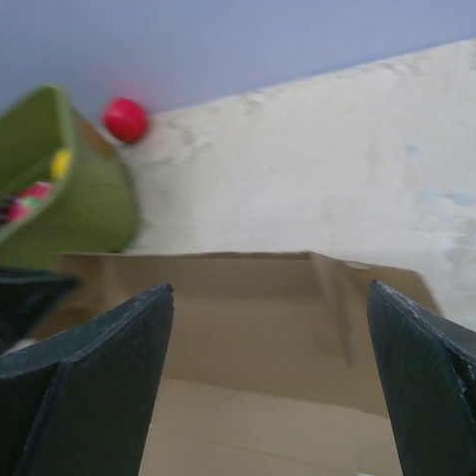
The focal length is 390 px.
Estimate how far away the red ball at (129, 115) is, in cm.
69.2
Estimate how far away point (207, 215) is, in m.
0.59
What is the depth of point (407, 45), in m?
0.56
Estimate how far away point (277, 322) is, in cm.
37.8
